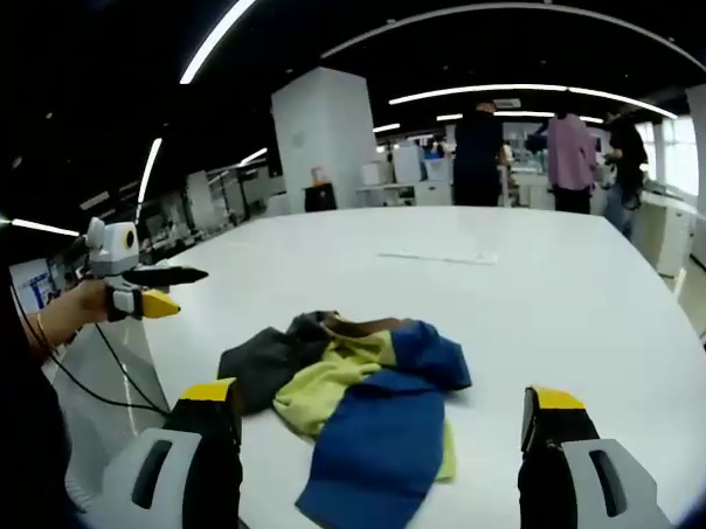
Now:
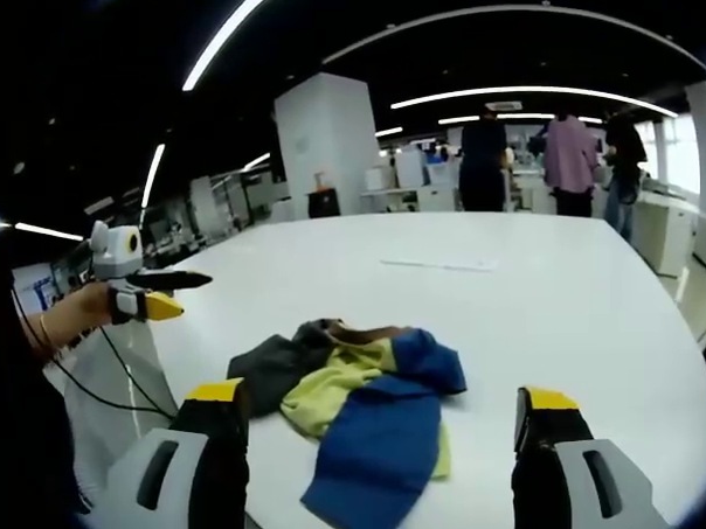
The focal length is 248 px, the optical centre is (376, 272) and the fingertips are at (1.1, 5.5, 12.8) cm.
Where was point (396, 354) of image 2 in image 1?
[396, 347]
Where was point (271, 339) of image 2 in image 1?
[264, 332]
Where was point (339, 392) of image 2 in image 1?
[336, 388]
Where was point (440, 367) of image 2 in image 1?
[443, 361]
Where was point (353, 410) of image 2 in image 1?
[350, 407]
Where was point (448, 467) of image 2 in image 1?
[453, 468]
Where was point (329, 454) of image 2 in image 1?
[325, 454]
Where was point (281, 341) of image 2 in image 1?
[274, 334]
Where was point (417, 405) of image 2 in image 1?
[418, 402]
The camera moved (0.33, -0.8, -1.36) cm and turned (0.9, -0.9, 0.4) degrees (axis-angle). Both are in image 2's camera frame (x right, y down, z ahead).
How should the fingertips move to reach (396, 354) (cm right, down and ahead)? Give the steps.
In image 1: (396, 347)
Lens distortion: small
With the camera's turn undone = (396, 347) rotated by (-0.9, 0.9, -0.4) degrees = (401, 351)
Shift in x = 401 - 396 = 5 px, too small to triangulate
Depth ≈ 26.7 cm
Right of the camera ≈ 2.3 cm
Down from the camera ≈ 9.2 cm
From the fingertips = (right, down, depth) - fingertips = (2.3, 9.2, 26.7) - (1.1, 5.5, 12.8) = (1.2, 3.7, 13.9) cm
Would the fingertips close on that exact spot? no
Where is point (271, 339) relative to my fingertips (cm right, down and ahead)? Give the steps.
In image 1: (264, 332)
Lens distortion: small
With the camera's turn undone = (264, 332) rotated by (-0.9, 0.9, -0.4) degrees = (269, 336)
Shift in y = 336 - 339 = -3 px, too small to triangulate
Depth ≈ 32.7 cm
Right of the camera ≈ -15.1 cm
Down from the camera ≈ 9.7 cm
From the fingertips = (right, down, depth) - fingertips = (-15.1, 9.7, 32.7) - (1.1, 5.5, 12.8) = (-16.2, 4.2, 19.9) cm
Would the fingertips close on that exact spot? no
